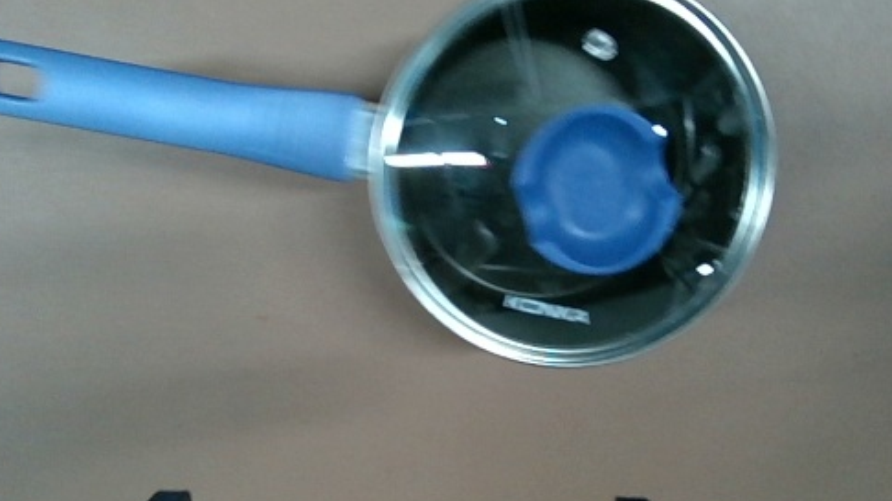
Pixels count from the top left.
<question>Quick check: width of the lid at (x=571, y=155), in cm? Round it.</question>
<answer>To fit around the lid at (x=571, y=155), the fingers should spread 17 centimetres.</answer>
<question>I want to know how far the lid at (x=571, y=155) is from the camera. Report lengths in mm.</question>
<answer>Relative to the camera, the lid at (x=571, y=155) sits at a depth of 263 millimetres.</answer>
